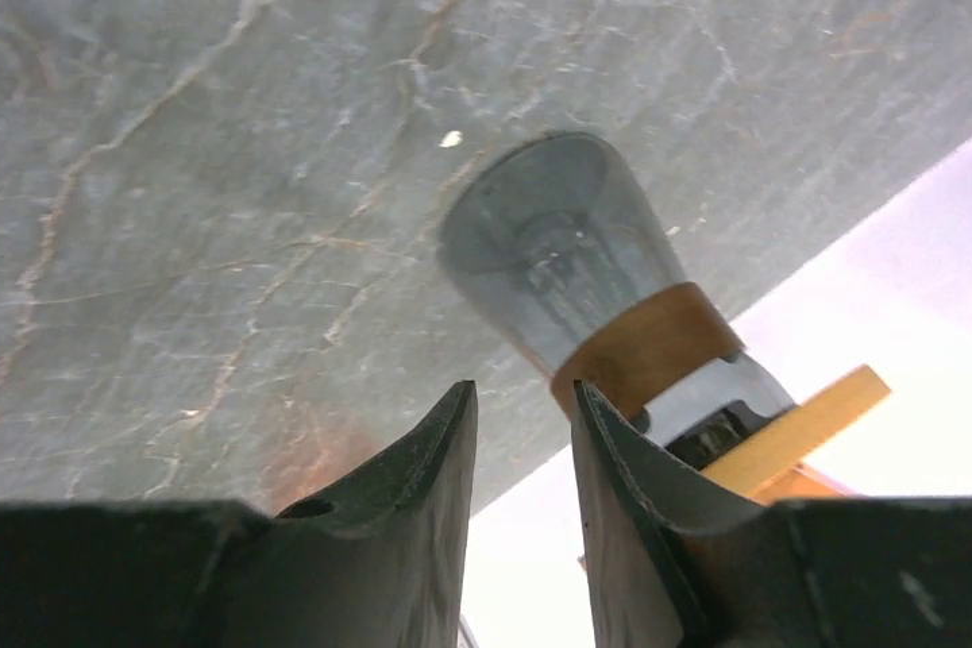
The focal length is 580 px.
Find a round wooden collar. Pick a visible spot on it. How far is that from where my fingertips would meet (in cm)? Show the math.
Where the fingertips would meet: pixel (522, 394), depth ≈ 14.9 cm
Round wooden collar: pixel (670, 334), depth ≈ 19.3 cm
Ahead = object depth - fingertip depth = 19.3 - 14.9 = 4.4 cm
Right of the fingertips ≈ 4.8 cm
Down from the fingertips ≈ -1.5 cm
Total distance = √(ahead² + right² + down²) = √(4.4² + 4.8² + (-1.5)²) = 6.7 cm
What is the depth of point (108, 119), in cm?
13.1
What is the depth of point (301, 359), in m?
0.254
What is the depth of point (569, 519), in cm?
74.5
